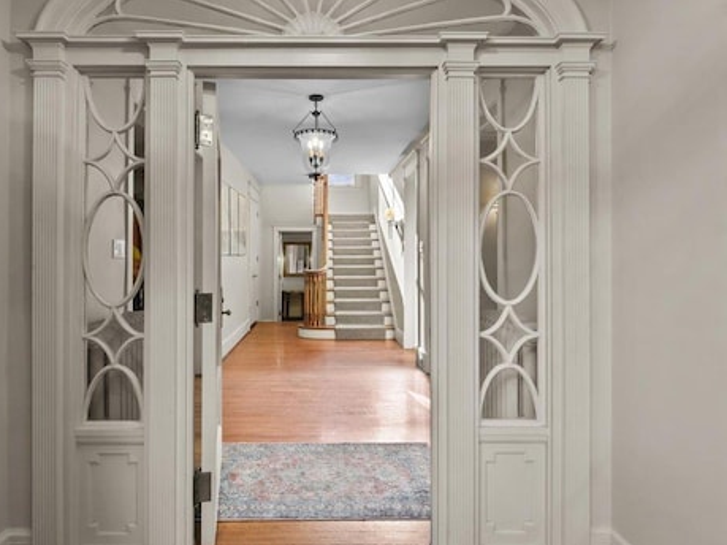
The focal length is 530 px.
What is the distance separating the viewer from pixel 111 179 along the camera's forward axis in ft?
6.69

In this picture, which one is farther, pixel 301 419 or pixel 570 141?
pixel 301 419

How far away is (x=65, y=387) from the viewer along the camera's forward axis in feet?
6.58

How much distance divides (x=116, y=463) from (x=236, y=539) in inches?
25.7

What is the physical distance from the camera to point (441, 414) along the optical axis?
2102 millimetres

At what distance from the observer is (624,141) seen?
80.1 inches

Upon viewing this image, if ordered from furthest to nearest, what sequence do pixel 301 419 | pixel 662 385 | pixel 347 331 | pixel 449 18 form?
pixel 347 331
pixel 301 419
pixel 449 18
pixel 662 385

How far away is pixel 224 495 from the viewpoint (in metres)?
2.75

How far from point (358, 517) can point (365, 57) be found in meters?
2.07

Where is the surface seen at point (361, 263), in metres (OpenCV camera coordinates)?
(-0.05, -0.17, 10.18)

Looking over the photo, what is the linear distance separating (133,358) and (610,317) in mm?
1902

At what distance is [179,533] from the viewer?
202cm

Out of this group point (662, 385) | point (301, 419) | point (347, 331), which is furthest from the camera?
point (347, 331)

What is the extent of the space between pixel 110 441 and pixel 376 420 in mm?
2366

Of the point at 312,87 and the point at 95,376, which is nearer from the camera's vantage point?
the point at 95,376

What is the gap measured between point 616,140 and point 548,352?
86 centimetres

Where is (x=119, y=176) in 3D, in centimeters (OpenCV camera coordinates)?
(-97, -38, 203)

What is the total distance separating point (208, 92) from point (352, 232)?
889cm

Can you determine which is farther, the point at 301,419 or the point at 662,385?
the point at 301,419

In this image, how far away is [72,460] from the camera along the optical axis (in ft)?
6.61

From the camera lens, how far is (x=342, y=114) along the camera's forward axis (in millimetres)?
5360

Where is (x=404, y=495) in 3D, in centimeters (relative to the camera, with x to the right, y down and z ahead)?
(21, 115, 279)

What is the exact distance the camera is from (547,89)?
214cm
